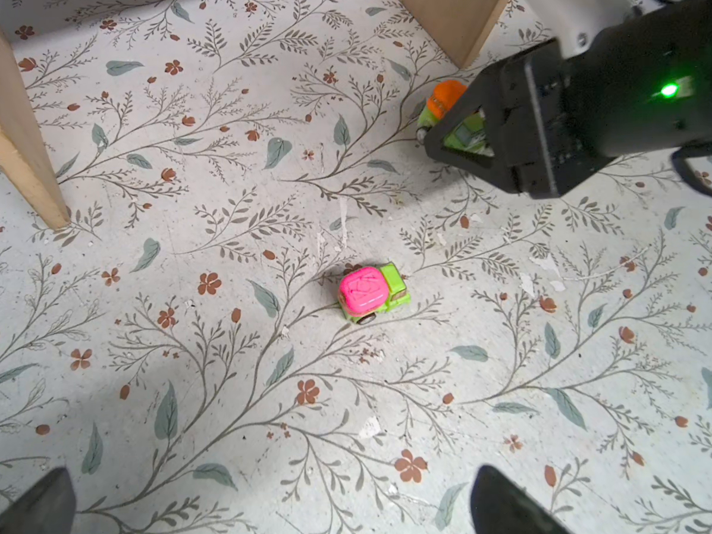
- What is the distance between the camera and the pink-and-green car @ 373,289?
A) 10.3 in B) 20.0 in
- A)
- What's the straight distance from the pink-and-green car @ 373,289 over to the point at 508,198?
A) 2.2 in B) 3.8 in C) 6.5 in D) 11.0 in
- C)
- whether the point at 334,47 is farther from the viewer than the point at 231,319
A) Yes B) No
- A)
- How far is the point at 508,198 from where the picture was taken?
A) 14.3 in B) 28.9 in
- A)
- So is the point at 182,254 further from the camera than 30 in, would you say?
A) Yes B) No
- B)
